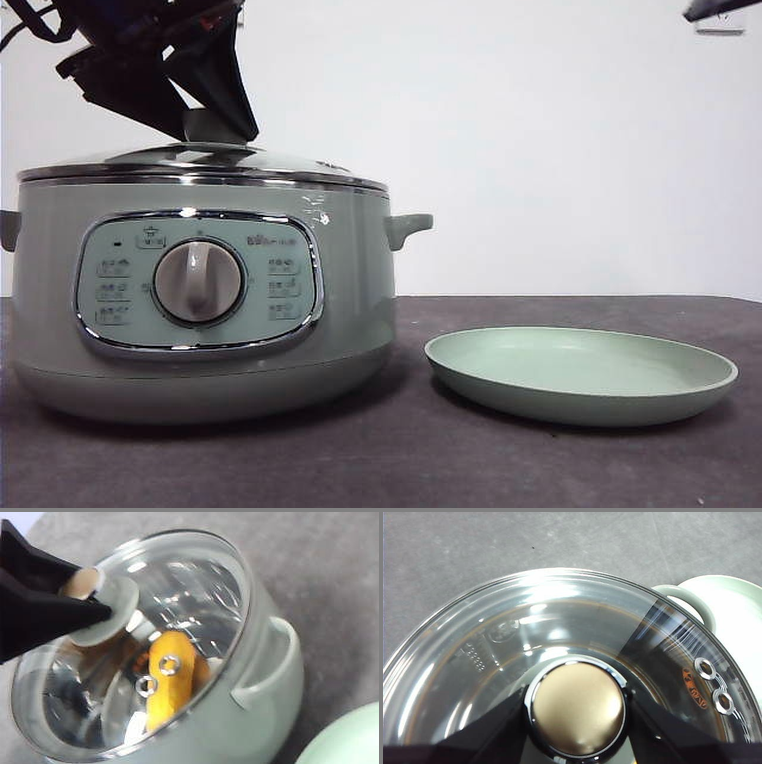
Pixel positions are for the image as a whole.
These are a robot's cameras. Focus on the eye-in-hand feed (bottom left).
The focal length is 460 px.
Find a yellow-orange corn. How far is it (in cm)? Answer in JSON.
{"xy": [169, 676], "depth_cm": 42.4}
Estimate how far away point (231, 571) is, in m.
0.413
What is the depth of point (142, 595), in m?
0.482
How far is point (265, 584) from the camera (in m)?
0.587
